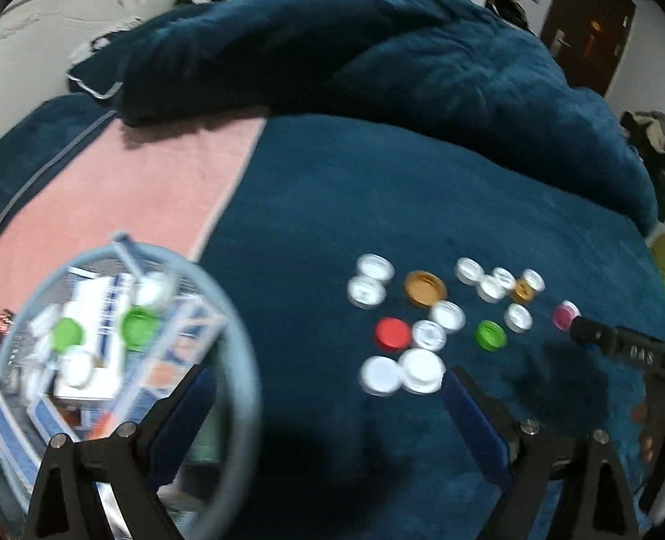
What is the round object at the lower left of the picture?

It is a grey-blue basket or tub filled with assorted small items.

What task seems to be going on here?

Picking up or sorting bottle caps.

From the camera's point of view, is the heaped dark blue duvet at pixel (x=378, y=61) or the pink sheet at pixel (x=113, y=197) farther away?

That's the heaped dark blue duvet.

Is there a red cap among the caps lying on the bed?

Yes, one of the caps is red.

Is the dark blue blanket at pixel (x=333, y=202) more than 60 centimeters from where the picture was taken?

No

